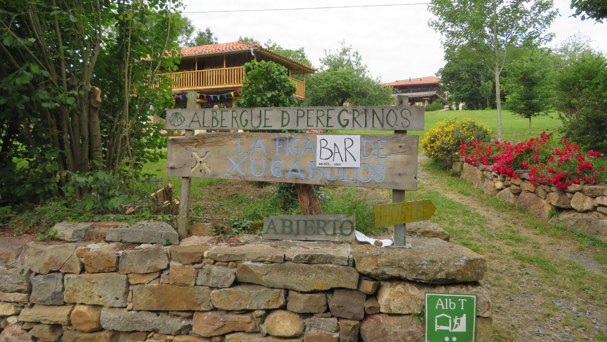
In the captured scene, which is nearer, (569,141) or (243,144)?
(243,144)

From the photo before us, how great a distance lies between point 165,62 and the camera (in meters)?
4.12

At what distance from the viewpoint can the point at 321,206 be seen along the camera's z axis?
13.1ft

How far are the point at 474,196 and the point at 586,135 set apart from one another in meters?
3.07

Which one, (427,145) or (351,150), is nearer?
(351,150)

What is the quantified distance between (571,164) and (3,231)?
7.55 meters

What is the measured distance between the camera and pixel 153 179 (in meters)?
5.65

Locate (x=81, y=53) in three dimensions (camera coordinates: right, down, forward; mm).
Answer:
(-2290, -1217, 3768)

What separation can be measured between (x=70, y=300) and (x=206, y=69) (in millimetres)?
16004

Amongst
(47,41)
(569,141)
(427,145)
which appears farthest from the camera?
(427,145)

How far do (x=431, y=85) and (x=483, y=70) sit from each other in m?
10.6

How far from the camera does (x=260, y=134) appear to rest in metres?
3.05

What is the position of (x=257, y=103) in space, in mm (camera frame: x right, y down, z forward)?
(-686, -1007, 5398)

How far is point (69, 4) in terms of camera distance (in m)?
3.65

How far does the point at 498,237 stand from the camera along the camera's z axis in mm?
5375

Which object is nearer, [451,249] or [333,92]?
[451,249]

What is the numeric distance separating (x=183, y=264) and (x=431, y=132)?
8532mm

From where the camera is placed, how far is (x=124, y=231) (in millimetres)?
3141

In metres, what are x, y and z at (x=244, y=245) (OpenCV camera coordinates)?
(-0.49, 0.62, 3.04)

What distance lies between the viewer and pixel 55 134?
3.79 metres

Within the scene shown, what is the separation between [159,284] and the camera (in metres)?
2.94

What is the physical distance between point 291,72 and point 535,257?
1705 centimetres

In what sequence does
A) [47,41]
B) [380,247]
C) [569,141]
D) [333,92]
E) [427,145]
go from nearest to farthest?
[380,247]
[47,41]
[569,141]
[427,145]
[333,92]
